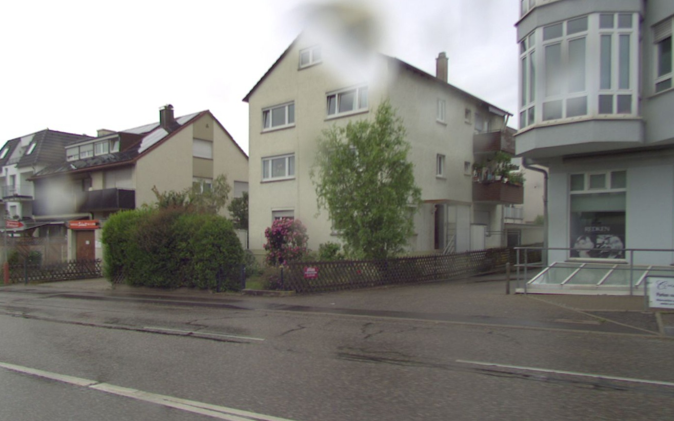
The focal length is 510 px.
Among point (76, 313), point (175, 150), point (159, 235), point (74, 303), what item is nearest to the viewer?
point (76, 313)

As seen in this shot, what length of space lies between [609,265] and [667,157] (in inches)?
134

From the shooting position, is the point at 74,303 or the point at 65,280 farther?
the point at 65,280

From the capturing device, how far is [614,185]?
1496 cm

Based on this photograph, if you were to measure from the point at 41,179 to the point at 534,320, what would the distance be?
124 feet

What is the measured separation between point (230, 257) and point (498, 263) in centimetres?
1475

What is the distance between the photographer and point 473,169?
30.5 m

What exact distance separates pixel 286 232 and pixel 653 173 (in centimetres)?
1434

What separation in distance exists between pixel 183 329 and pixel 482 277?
13.2 m

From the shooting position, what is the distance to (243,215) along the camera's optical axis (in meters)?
30.0

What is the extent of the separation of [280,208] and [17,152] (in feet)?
115

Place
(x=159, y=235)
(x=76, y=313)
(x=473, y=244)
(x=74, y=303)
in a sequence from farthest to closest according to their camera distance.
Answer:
1. (x=473, y=244)
2. (x=159, y=235)
3. (x=74, y=303)
4. (x=76, y=313)

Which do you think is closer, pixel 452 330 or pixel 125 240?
pixel 452 330

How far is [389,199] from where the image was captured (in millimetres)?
18549

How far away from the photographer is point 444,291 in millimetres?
15032

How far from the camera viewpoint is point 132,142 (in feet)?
115

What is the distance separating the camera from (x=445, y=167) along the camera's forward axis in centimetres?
2777

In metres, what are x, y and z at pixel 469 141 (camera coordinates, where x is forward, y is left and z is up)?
(30.24, -7.31, 3.74)

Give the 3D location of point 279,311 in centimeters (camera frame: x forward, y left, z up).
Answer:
(1180, 135, -230)

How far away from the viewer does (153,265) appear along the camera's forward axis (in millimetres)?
16271

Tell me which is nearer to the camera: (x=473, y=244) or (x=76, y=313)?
(x=76, y=313)

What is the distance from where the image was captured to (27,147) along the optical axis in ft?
146

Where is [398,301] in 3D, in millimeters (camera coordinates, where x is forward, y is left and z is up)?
(12688, -1471, -2159)
